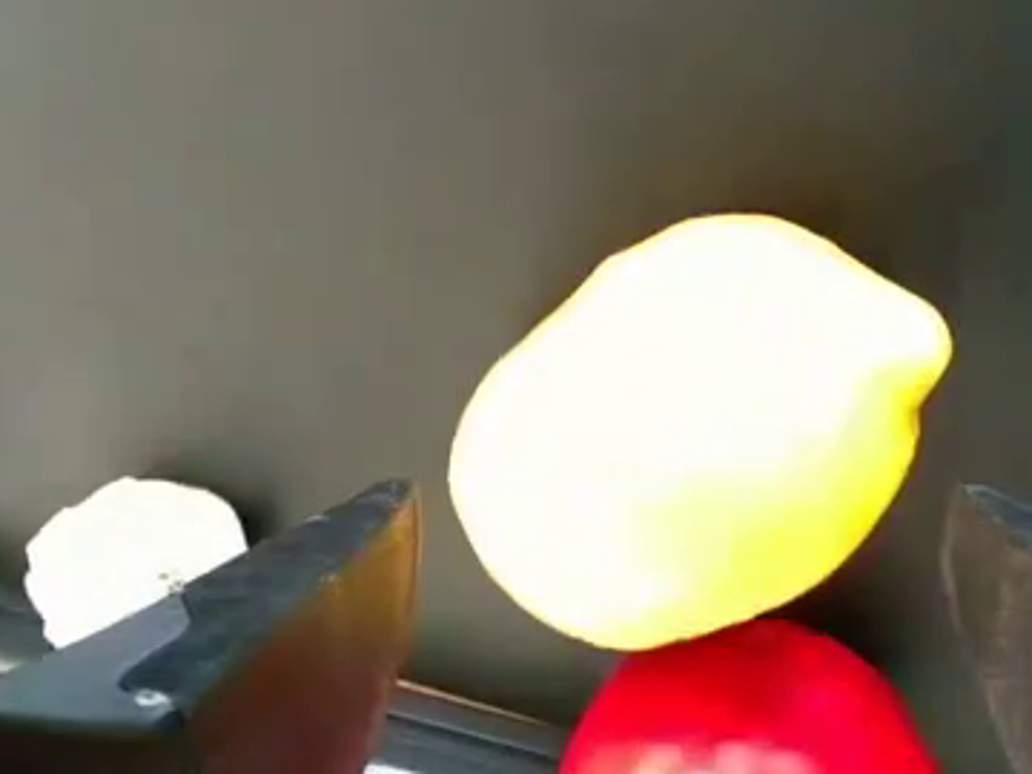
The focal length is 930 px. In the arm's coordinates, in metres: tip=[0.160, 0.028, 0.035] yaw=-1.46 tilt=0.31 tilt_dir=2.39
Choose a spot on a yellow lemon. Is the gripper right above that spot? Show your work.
Yellow lemon: at (686, 440)
Spot straight below the gripper: (687, 526)
Offset right in the picture ≈ -0.001 m
Offset up in the picture ≈ 0.009 m
Picture right, in the arm's axes = (cos(yaw), sin(yaw)) = (cos(-1.46), sin(-1.46)) = (0.111, -0.994)
Picture up, in the arm's axes = (-sin(yaw), cos(yaw)) = (0.994, 0.111)
Move = offset right · picture right + offset up · picture up = -0.001 · (0.111, -0.994) + 0.009 · (0.994, 0.111) = (0.009, 0.002) m
Target = tip + move = (0.160, 0.028) + (0.009, 0.002) = (0.169, 0.030) m
Distance to move = √(0.009² + 0.002²) = 0.009 m
Lined up (within 0.02 m)? 0.009 < 0.02, so yes
